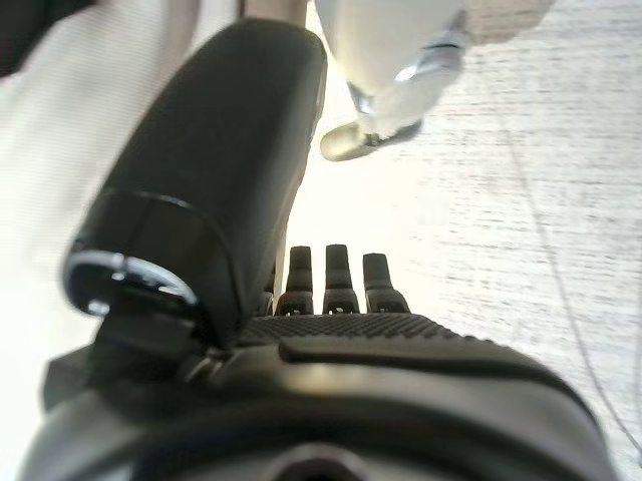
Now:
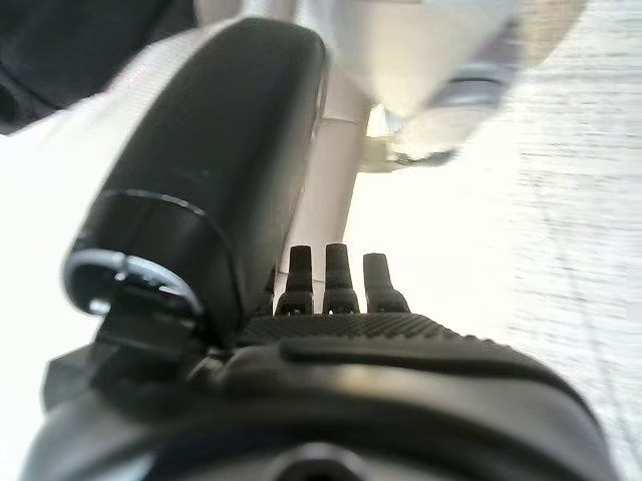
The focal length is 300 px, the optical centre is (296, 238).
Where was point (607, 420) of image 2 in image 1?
[539, 355]
